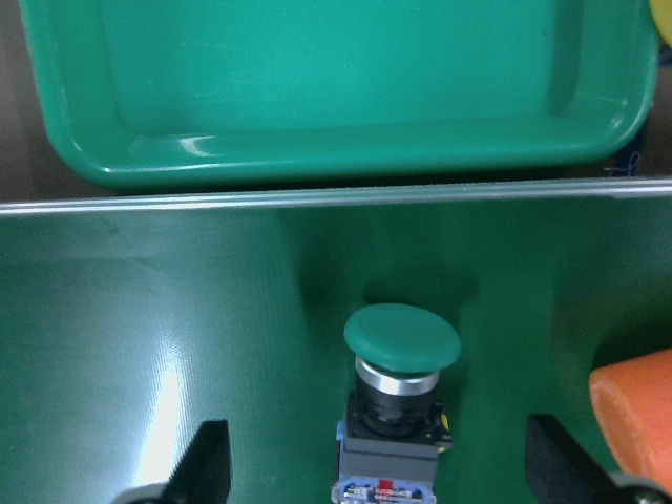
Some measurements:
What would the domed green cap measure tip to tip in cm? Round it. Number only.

4

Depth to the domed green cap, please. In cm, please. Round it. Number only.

16

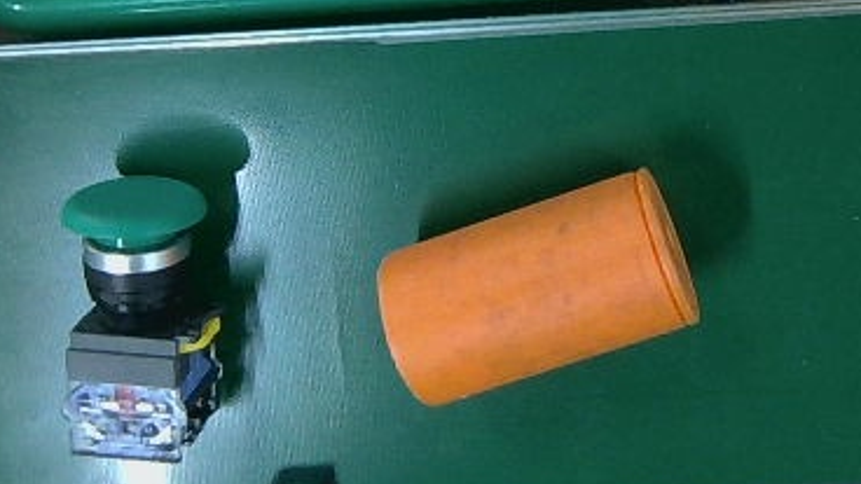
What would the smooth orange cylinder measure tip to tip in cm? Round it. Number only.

8

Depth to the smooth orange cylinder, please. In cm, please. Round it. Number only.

29

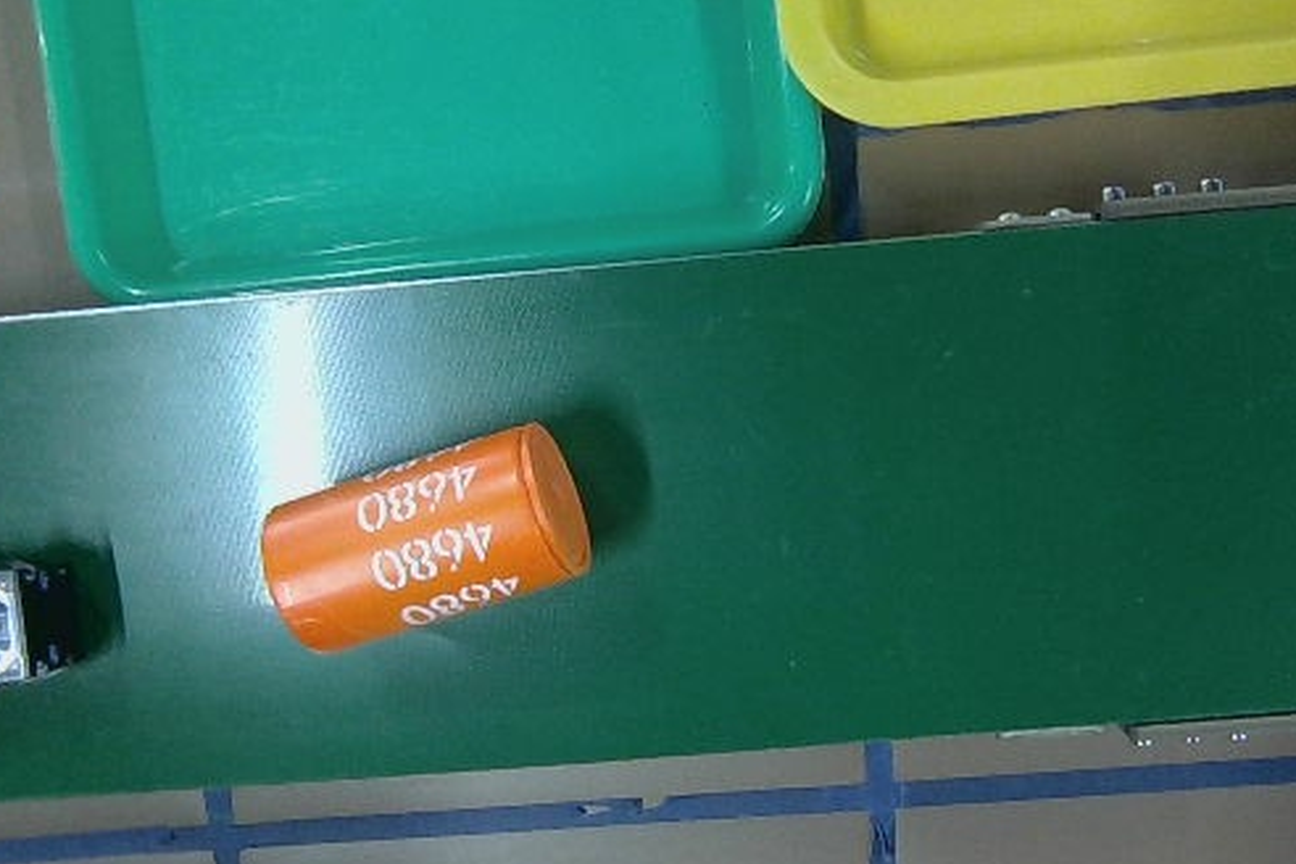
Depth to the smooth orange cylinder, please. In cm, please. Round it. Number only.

34

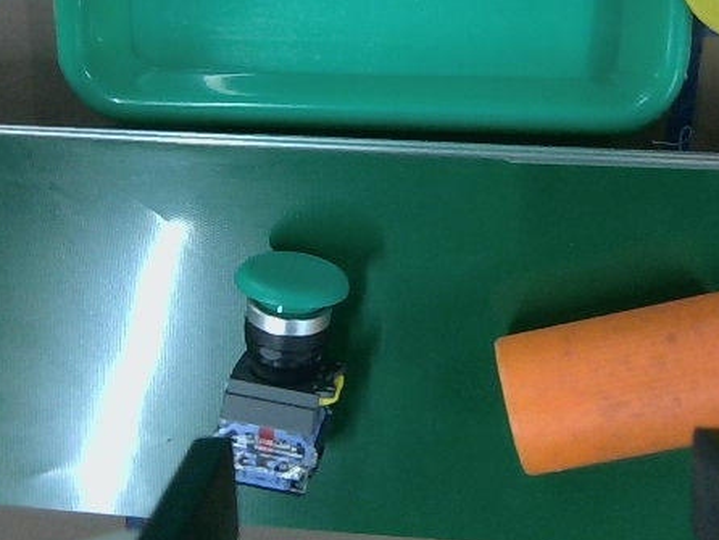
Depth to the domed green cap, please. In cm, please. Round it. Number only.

25

